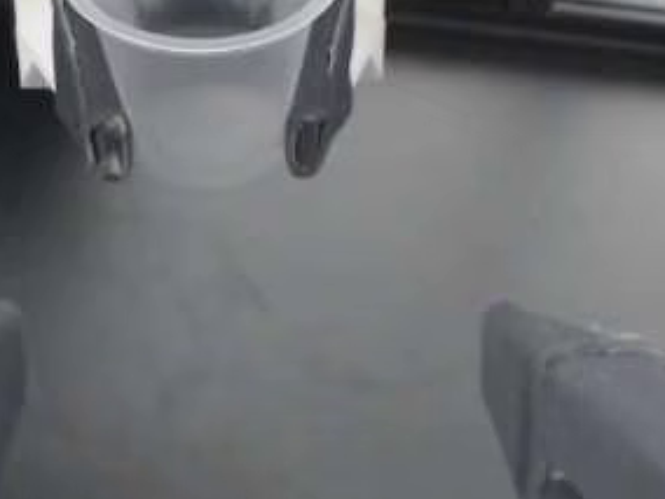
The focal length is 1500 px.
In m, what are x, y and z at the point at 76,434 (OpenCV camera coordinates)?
(-0.070, 0.050, 0.405)

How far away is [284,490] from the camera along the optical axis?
40.2 cm

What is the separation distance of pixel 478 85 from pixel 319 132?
1.142 feet

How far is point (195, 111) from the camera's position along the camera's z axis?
0.242 m

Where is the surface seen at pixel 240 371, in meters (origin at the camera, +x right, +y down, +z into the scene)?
(-0.027, 0.036, 0.437)

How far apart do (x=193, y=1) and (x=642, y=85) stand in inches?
15.18

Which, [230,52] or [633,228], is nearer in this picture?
[230,52]

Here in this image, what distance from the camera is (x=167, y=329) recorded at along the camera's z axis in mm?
445

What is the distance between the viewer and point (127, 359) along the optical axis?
0.432m

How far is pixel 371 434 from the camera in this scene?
0.424 meters

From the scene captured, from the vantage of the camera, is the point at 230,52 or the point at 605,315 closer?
the point at 230,52

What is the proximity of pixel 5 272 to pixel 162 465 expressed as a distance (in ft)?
0.296

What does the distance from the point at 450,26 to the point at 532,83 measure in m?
0.048

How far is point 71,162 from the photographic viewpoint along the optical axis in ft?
1.657

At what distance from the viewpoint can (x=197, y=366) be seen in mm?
434

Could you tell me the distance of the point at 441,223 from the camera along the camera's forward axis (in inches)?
20.15

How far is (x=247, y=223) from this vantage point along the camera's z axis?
0.493 m

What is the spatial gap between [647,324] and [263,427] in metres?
0.141

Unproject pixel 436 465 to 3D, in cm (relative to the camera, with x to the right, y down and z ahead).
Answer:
(2.9, 6.1, 42.0)

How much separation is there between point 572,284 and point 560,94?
12.8 centimetres
